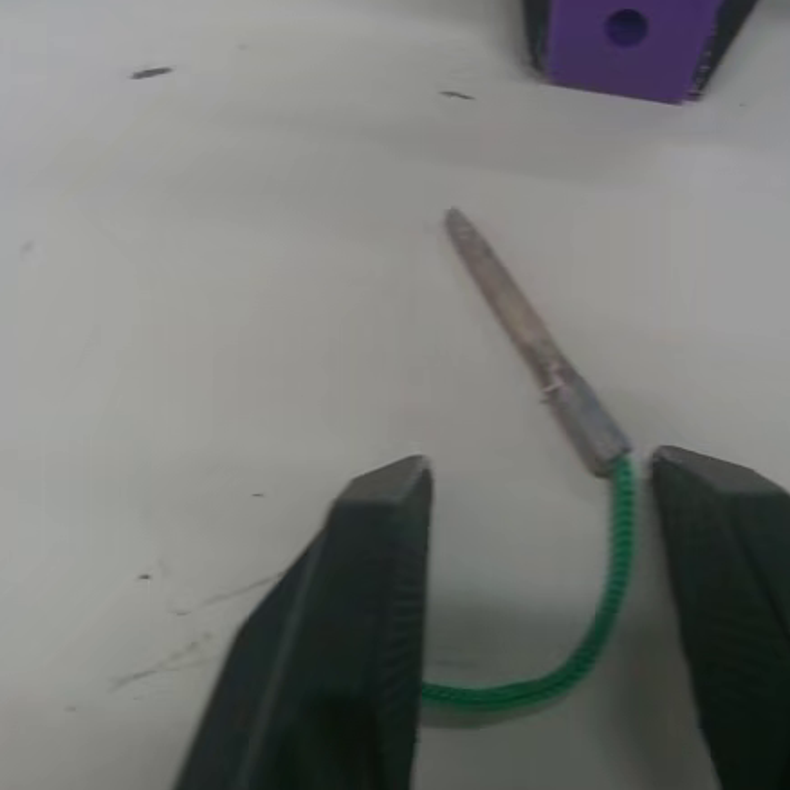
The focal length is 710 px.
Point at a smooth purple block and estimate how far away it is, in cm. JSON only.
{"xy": [594, 51], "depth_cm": 13.3}
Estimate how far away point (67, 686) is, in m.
0.089
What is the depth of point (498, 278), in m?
0.119
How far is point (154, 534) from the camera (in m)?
0.099
